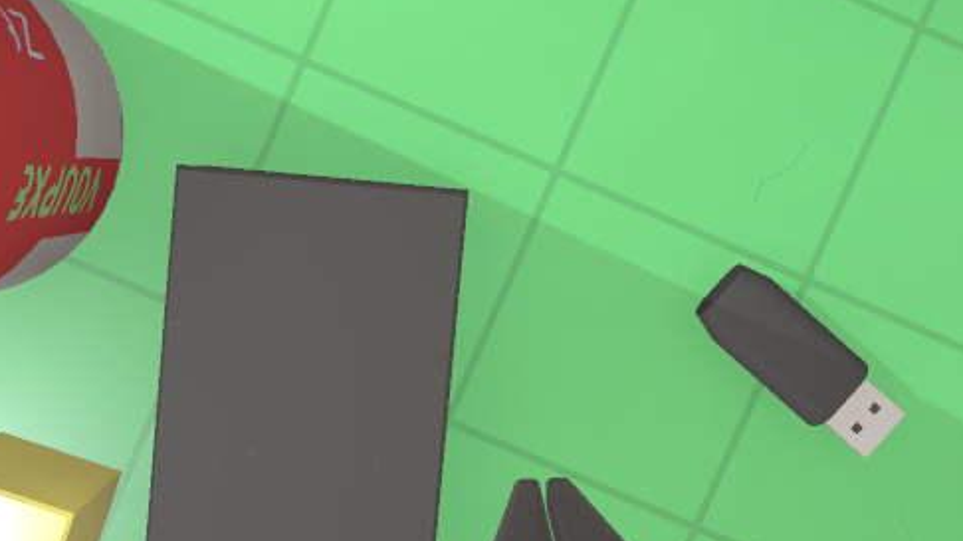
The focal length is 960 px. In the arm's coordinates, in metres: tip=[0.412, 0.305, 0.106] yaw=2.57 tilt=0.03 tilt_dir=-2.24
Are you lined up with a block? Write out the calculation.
Block: at (14, 508)
Spot straight below the gripper: (512, 377)
Gap right in the picture ≈ -0.090 m
Gap up in the picture ≈ -0.017 m
Picture right, in the arm's axes = (cos(yaw), sin(yaw)) = (cos(2.57), sin(2.57)) = (-0.841, 0.541)
Picture up, in the arm's axes = (-sin(yaw), cos(yaw)) = (-0.541, -0.841)
Move = gap right × picture right + gap up × picture up = -0.090 × (-0.841, 0.541) + (-0.017) × (-0.541, -0.841) = (0.085, -0.034) m
Goal = tip + move = (0.412, 0.305) + (0.085, -0.034) = (0.497, 0.271) m
Distance to move = √(0.085² + (-0.034)²) = 0.092 m
Lined up (within 0.02 m)? 0.092 ≥ 0.02, so no
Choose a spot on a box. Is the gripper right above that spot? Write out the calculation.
Box: at (304, 371)
Spot straight below the gripper: (512, 377)
Gap right in the picture ≈ -0.039 m
Gap up in the picture ≈ 0.007 m
Picture right, in the arm's axes = (cos(yaw), sin(yaw)) = (cos(2.57), sin(2.57)) = (-0.841, 0.541)
Picture up, in the arm's axes = (-sin(yaw), cos(yaw)) = (-0.541, -0.841)
Move = gap right × picture right + gap up × picture up = -0.039 × (-0.841, 0.541) + 0.007 × (-0.541, -0.841) = (0.029, -0.027) m
Goal = tip + move = (0.412, 0.305) + (0.029, -0.027) = (0.441, 0.278) m
Distance to move = √(0.029² + (-0.027)²) = 0.040 m
Lined up (within 0.02 m)? 0.040 ≥ 0.02, so no
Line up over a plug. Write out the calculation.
Plug: at (797, 357)
Spot straight below the gripper: (512, 377)
Gap right in the picture ≈ 0.056 m
Gap up in the picture ≈ 0.005 m
Picture right, in the arm's axes = (cos(yaw), sin(yaw)) = (cos(2.57), sin(2.57)) = (-0.841, 0.541)
Picture up, in the arm's axes = (-sin(yaw), cos(yaw)) = (-0.541, -0.841)
Move = gap right × picture right + gap up × picture up = 0.056 × (-0.841, 0.541) + 0.005 × (-0.541, -0.841) = (-0.050, 0.026) m
Goal = tip + move = (0.412, 0.305) + (-0.050, 0.026) = (0.362, 0.331) m
Distance to move = √((-0.050)² + 0.026²) = 0.056 m
Lined up before the move (within 0.02 m)? 0.056 ≥ 0.02, so no
